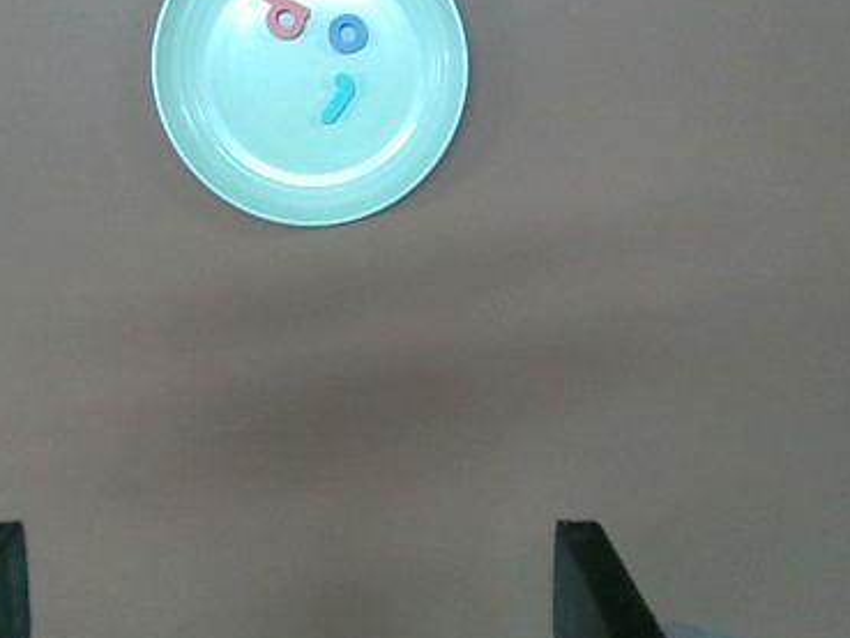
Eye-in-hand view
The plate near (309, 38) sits 22.5 inches from the camera.
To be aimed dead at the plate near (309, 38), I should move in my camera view up.
